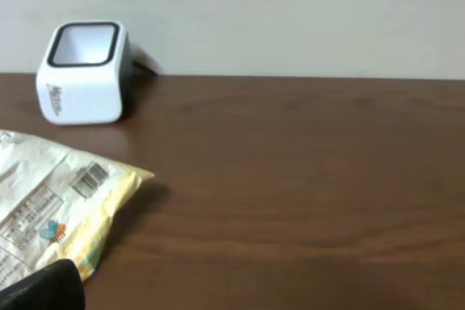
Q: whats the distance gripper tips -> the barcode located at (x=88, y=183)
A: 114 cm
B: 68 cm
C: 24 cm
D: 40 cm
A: C
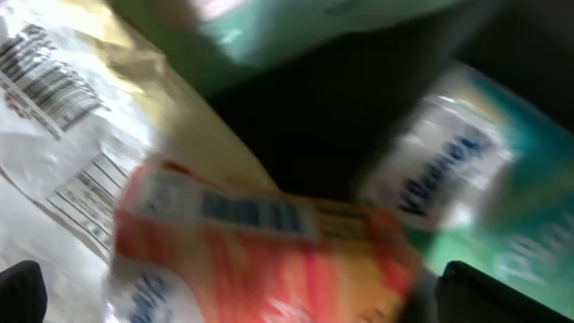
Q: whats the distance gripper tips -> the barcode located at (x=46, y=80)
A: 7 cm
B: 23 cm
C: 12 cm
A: A
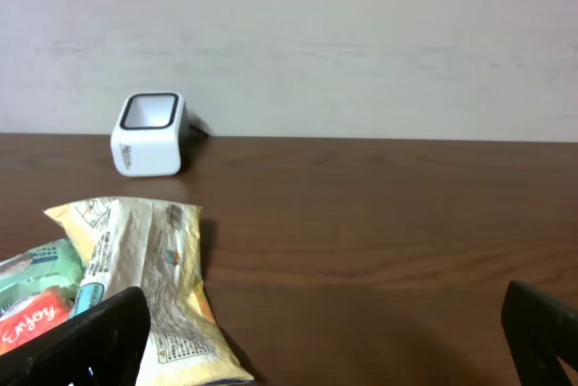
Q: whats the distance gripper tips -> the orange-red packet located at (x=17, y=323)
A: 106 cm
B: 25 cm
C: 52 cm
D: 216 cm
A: B
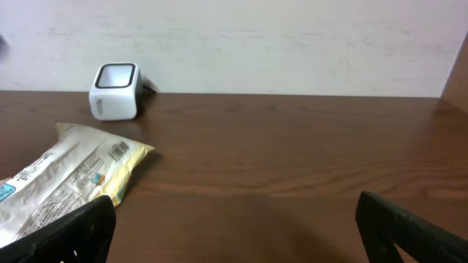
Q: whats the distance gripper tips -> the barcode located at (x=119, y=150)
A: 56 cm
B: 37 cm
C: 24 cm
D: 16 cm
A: C
